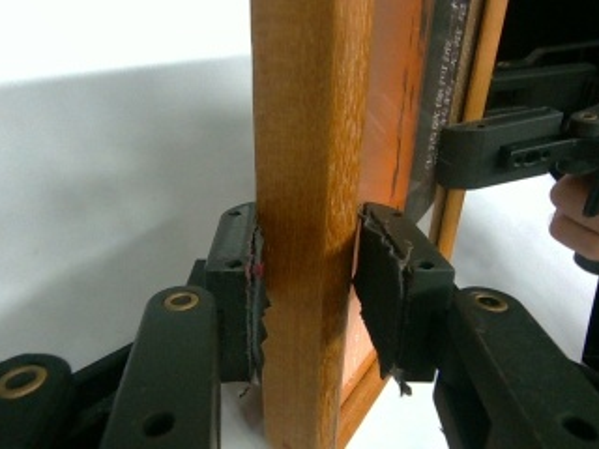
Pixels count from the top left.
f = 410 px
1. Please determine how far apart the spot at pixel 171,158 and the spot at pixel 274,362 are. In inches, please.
Approximately 4.5 in
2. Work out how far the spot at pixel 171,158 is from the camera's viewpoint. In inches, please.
Approximately 7.2 in
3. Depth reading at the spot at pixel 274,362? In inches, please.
Approximately 4.1 in
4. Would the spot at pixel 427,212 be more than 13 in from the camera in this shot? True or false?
False
